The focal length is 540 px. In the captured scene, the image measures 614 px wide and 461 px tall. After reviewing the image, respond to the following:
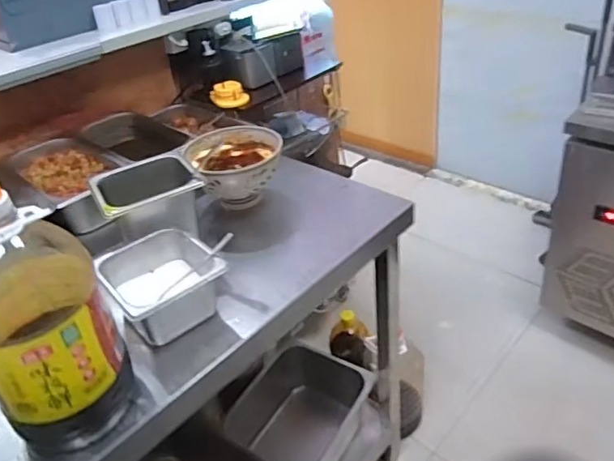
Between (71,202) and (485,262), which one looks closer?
(71,202)

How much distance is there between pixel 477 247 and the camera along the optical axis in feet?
7.864

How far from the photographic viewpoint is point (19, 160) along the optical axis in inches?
46.15

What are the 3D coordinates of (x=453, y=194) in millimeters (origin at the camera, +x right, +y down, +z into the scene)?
(691, -181, 2556)

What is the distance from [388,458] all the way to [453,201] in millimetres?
1359

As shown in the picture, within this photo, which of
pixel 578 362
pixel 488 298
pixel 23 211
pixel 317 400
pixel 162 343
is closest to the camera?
pixel 23 211

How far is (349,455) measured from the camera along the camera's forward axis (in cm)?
140.1

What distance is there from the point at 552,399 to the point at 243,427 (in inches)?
37.48

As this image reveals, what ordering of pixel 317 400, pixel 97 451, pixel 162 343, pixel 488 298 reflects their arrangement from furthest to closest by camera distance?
pixel 488 298 > pixel 317 400 > pixel 162 343 > pixel 97 451

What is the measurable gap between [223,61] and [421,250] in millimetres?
1499

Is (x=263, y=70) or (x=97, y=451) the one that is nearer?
(x=97, y=451)

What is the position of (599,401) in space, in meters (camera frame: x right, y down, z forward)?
(0.863, 0.498, 1.671)

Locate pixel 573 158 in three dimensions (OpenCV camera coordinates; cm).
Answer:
(72.1, -19.9, 145.6)

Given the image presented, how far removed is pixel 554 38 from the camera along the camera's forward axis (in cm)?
202.4

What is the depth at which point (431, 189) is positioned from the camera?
2.586 meters

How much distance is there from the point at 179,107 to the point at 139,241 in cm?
63.0

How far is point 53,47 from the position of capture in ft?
3.717

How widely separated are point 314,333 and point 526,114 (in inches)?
51.22

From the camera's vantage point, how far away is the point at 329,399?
1540 millimetres

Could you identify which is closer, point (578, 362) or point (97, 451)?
point (97, 451)

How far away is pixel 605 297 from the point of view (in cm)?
161.3

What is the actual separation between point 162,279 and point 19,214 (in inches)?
13.64

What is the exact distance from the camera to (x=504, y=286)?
2.305 meters
